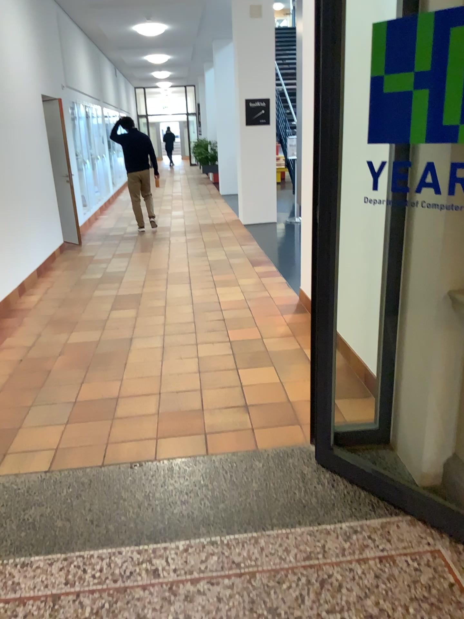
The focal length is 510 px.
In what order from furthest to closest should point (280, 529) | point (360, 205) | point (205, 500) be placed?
point (360, 205) > point (205, 500) > point (280, 529)

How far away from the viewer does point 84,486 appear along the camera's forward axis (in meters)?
2.33

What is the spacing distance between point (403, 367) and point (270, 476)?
783 millimetres

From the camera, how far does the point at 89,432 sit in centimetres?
274

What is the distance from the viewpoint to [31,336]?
13.8ft

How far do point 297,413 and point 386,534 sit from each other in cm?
95

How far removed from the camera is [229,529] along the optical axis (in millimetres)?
2037

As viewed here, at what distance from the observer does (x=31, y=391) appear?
127 inches

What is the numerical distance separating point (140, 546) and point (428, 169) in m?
1.71

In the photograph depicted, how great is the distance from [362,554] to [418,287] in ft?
3.42

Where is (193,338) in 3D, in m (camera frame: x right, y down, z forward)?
(-0.29, 0.28, 3.97)

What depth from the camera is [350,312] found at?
133 inches

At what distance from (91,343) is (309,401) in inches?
84.7

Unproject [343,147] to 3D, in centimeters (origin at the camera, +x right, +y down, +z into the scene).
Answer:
(66, -92, 305)

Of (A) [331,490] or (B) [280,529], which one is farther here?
(A) [331,490]

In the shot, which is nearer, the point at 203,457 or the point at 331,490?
the point at 331,490

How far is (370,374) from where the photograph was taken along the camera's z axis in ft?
10.6

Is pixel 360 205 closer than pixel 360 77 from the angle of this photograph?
No

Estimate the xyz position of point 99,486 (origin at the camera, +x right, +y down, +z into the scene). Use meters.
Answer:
(-0.59, 0.83, 2.32)

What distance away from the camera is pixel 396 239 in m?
2.19

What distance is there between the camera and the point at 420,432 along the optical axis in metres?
2.19

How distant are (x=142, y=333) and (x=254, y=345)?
0.93m

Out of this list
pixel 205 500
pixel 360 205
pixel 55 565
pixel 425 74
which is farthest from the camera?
pixel 360 205
